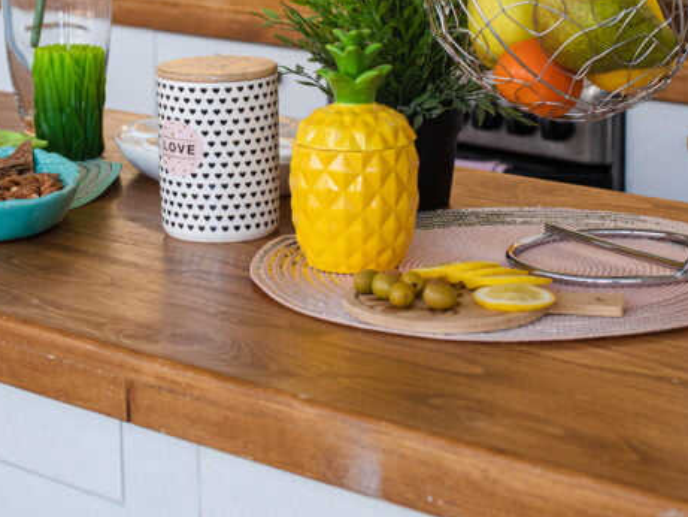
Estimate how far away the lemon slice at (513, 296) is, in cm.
120.1
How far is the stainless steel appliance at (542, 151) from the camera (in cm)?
244.9
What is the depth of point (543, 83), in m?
1.25
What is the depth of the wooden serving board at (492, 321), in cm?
119.0
